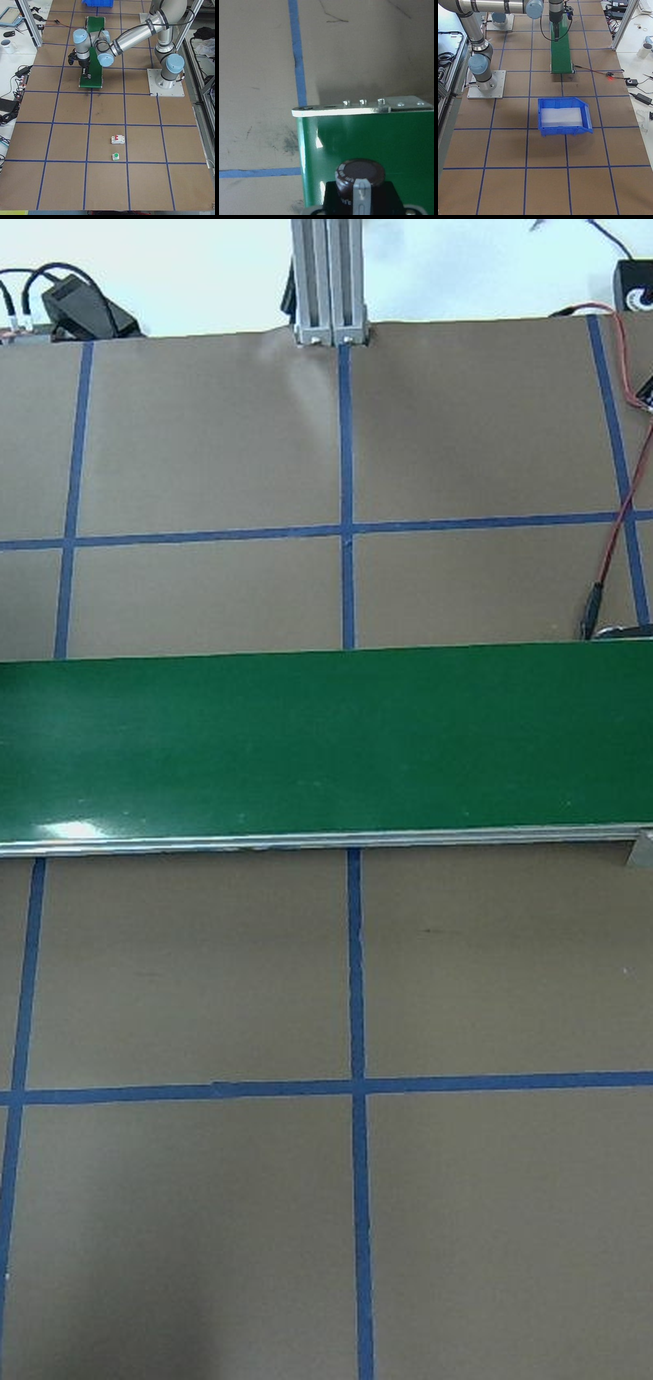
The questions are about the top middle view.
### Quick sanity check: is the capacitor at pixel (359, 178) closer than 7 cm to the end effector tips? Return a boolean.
true

